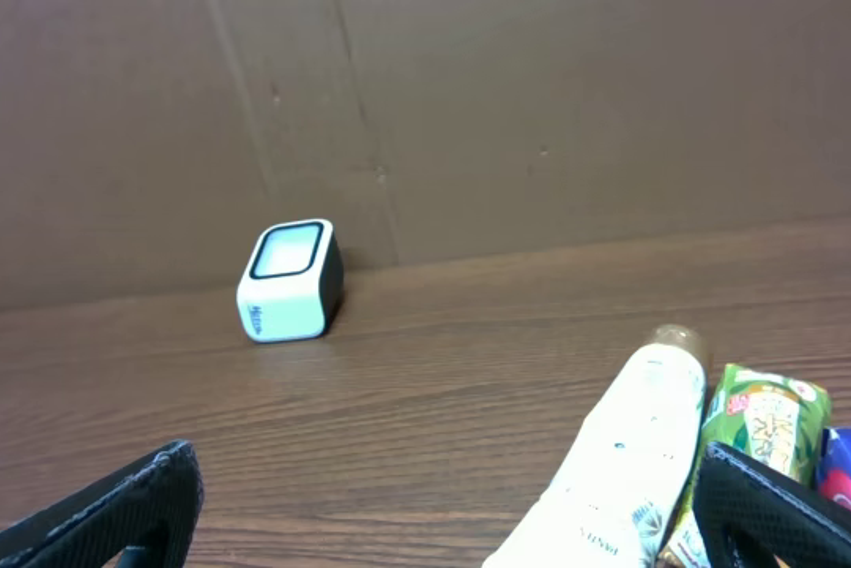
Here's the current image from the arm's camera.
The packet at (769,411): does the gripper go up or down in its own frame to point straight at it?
To aim directly at the packet at (769,411), the end effector must shift, in its own frame, down.
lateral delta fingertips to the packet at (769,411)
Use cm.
To be in line with the packet at (769,411), the fingertips should slide 16.9 cm to the right.
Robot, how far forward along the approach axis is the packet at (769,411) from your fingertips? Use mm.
Measured along the approach axis, the fingertips are short of the packet at (769,411) by 143 mm.
